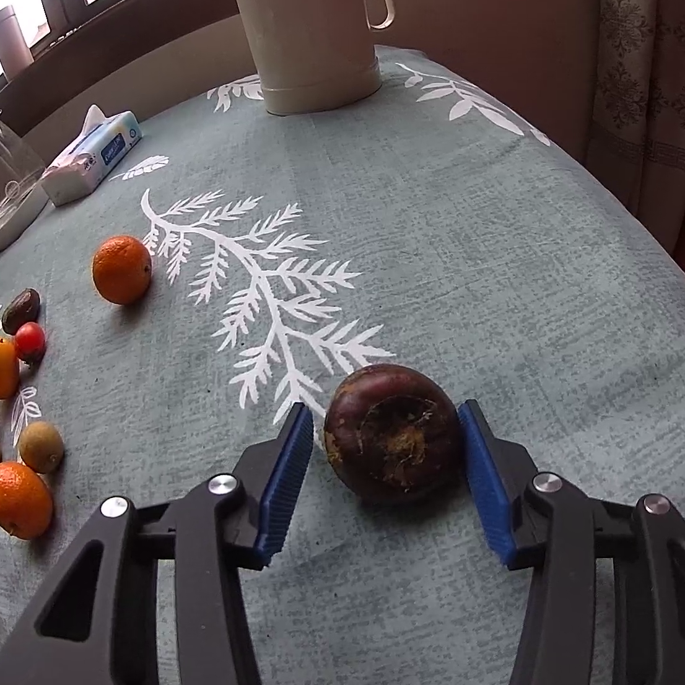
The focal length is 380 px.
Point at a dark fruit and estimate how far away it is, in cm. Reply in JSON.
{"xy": [391, 440], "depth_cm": 10.2}
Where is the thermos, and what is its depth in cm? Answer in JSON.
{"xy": [314, 9], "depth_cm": 24.8}
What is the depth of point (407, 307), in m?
0.158
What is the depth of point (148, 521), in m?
0.065
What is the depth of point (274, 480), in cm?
8.2
